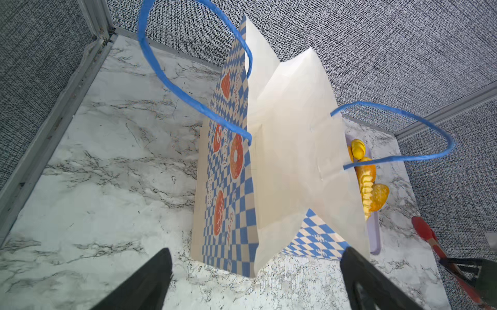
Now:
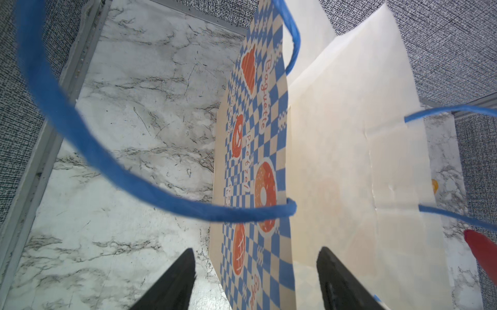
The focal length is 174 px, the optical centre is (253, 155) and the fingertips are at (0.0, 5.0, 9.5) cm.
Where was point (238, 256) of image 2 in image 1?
[218, 220]
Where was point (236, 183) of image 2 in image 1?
[217, 169]
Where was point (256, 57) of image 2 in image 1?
[230, 75]
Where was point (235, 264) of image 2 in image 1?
[216, 228]
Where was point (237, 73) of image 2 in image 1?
[217, 92]
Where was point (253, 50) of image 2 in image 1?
[228, 73]
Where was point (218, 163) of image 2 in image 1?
[201, 169]
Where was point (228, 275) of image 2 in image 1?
[209, 244]
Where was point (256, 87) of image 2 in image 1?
[231, 93]
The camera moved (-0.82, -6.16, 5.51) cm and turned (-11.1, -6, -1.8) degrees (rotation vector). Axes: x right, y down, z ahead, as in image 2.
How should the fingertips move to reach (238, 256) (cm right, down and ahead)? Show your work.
In image 1: (218, 220)
Lens distortion: small
Without the rotation = (218, 220) rotated by (11.1, 6, 1.8) degrees = (237, 182)
Disparity in y = 182 - 256 = -74 px
Pixels from centre = 182 - 155 = 27 px
Depth = (focal length · move down - pixels from centre · move ahead) / disparity = (174 · (-6.16) - 27 · 5.51) / (-74) = (-1071.84 - 148.77) / (-74) = -1220.61 / (-74) = 16.5 cm
Right of the camera ≈ -1.4 cm
Down from the camera ≈ 9.0 cm
From the fingertips = (right, down, depth) - fingertips = (-1.4, 9.0, 16.5) - (0.0, 5.0, 9.5) = (-1.4, 4.0, 7.0) cm
Would closing now pinch that exact spot? no
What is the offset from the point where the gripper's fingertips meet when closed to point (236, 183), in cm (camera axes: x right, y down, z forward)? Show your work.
In image 1: (217, 169)
Lens distortion: small
Without the rotation = (217, 169) rotated by (11.1, 6, 1.8) degrees = (236, 134)
Disparity in y = 134 - 183 = -49 px
Pixels from centre = 134 - 155 = -21 px
Depth = (focal length · move down - pixels from centre · move ahead) / disparity = (174 · (-6.16) - (-21) · 5.51) / (-49) = (-1071.84 - (-115.71)) / (-49) = -956.13 / (-49) = 19.5 cm
Right of the camera ≈ -1.9 cm
Down from the camera ≈ 2.9 cm
From the fingertips = (right, down, depth) - fingertips = (-1.9, 2.9, 19.5) - (0.0, 5.0, 9.5) = (-1.9, -2.1, 10.0) cm
Would closing now pinch that exact spot? no
